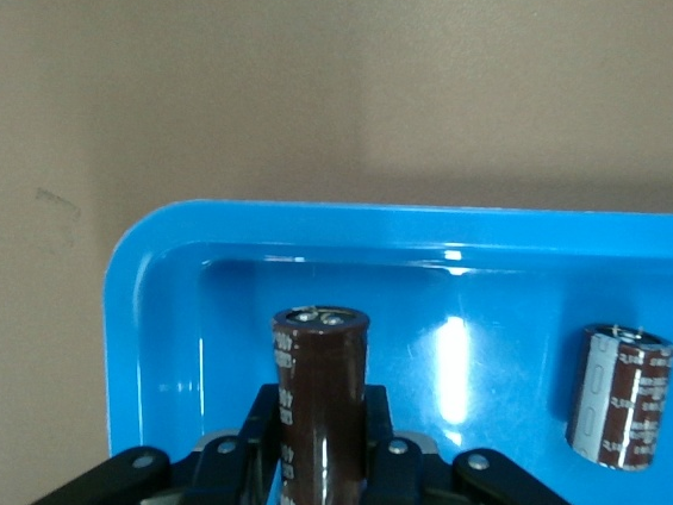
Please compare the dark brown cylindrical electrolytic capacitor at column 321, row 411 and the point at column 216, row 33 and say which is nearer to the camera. The dark brown cylindrical electrolytic capacitor at column 321, row 411 is in front.
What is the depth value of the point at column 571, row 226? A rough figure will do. 6 inches from the camera.
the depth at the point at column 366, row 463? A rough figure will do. It's roughly 5 inches from the lens.
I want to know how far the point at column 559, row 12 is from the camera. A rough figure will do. Somewhere near 7 inches.
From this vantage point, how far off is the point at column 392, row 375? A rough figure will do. The depth is 7 inches.
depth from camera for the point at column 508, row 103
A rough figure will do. I'd estimate 7 inches.
